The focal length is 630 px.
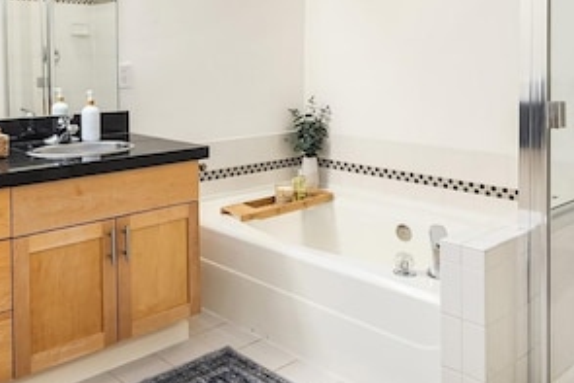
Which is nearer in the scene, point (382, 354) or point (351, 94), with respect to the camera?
point (382, 354)

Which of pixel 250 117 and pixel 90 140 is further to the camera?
pixel 250 117

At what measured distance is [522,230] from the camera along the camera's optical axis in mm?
2094

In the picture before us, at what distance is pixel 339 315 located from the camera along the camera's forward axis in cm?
243

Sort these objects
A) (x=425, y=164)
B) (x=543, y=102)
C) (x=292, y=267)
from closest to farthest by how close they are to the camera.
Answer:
(x=543, y=102) → (x=292, y=267) → (x=425, y=164)

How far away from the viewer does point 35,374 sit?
207cm

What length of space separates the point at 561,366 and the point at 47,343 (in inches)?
65.5

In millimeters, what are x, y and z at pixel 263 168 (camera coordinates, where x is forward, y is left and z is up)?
(3565, 142, 139)

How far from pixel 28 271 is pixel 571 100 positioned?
1887mm

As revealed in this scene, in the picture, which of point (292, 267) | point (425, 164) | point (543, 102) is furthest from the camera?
point (425, 164)

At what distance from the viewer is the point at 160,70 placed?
3.00 m

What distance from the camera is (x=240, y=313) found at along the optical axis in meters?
2.82

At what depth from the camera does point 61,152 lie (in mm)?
2352

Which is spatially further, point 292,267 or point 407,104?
point 407,104

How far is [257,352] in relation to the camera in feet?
8.55

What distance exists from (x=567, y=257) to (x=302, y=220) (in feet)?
4.32

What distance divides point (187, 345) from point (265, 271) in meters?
0.44

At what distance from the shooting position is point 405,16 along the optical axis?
3226mm

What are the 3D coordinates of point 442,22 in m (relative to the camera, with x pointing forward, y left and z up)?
(3.10, -0.74, 0.83)

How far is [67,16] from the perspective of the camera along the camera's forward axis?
2.59 meters

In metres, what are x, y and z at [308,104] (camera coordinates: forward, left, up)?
(3.70, -0.12, 0.52)

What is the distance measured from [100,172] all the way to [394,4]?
6.17 feet

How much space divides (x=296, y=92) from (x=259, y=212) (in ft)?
3.05
